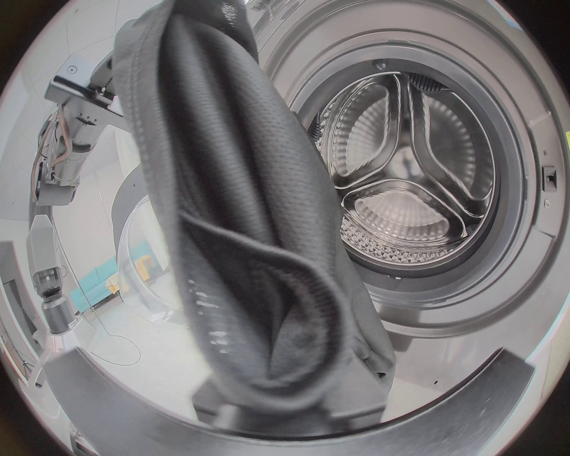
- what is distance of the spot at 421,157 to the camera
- Approximately 26.9 cm.
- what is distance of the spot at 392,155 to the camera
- Approximately 31.7 cm.
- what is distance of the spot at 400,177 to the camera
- Approximately 33.7 cm.
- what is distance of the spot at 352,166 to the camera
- Approximately 43.9 cm.
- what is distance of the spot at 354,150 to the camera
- Approximately 40.7 cm.
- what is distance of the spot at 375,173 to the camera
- Approximately 38.5 cm.
